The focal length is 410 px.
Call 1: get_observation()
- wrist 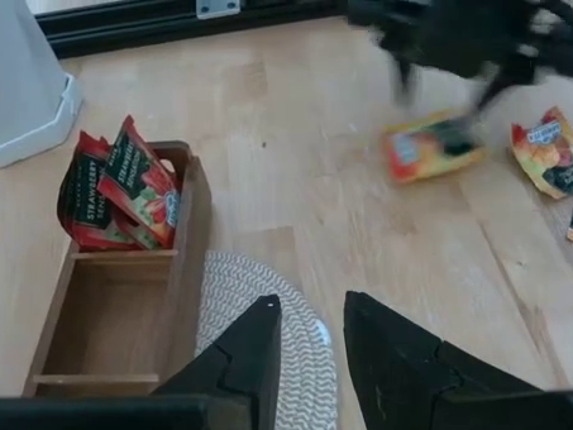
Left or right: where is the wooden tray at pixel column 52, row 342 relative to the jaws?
left

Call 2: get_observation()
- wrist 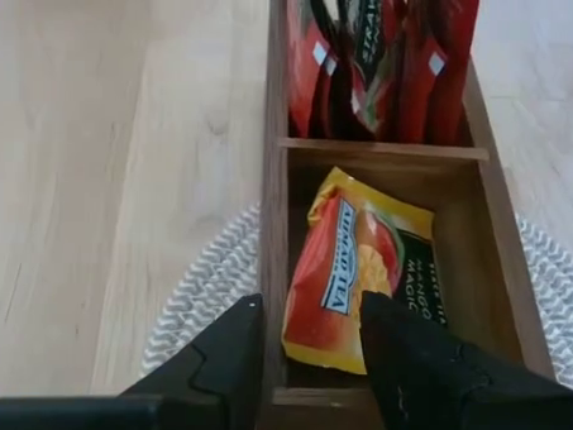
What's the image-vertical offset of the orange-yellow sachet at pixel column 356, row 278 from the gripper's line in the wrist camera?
0.4 cm up

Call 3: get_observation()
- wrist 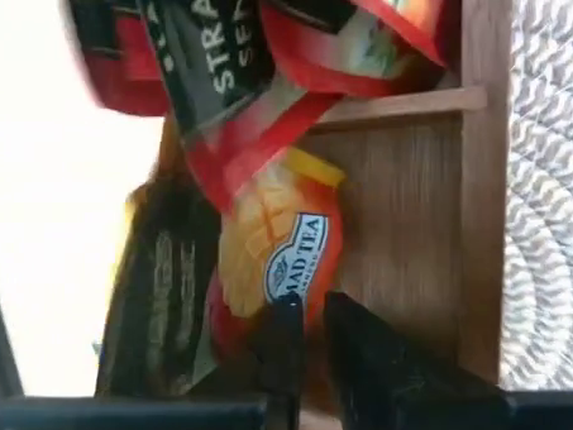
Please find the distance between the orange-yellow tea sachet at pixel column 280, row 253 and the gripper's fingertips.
about 1.8 cm

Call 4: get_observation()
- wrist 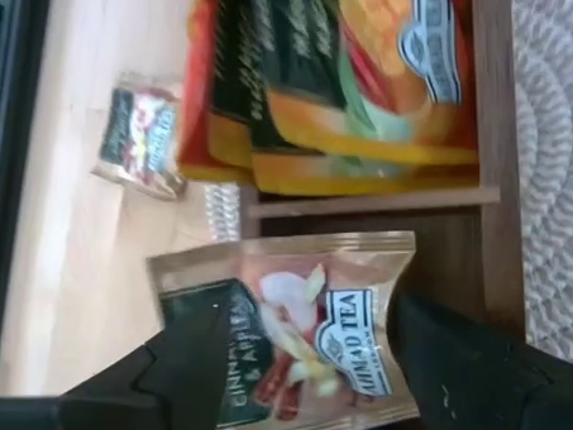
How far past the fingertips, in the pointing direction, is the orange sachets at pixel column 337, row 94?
about 1.2 cm

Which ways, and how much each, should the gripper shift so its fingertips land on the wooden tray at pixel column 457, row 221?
3.4 cm right, then 2.4 cm up, then 0.4 cm back

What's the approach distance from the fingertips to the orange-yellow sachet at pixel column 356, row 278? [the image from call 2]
about 0.6 cm

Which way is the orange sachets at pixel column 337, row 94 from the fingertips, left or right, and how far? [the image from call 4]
0.7 cm right

